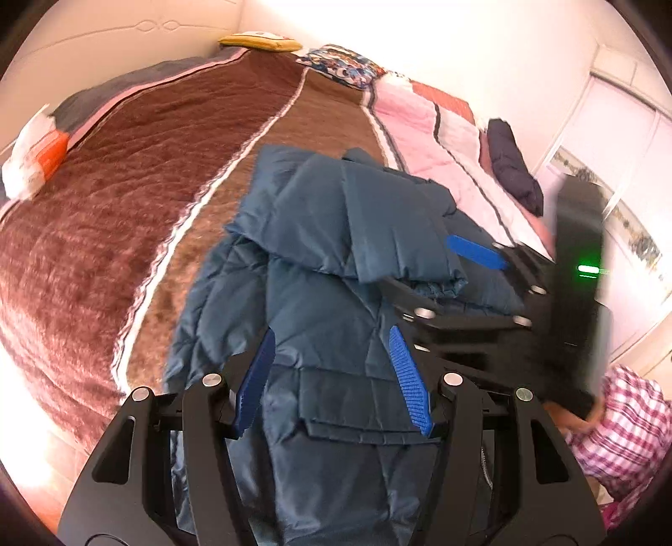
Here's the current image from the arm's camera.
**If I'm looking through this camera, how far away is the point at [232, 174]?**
313 millimeters

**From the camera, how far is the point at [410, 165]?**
553 millimeters

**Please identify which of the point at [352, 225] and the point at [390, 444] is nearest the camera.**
the point at [390, 444]

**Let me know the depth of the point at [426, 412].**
66 millimeters

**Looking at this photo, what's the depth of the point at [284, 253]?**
195 millimeters

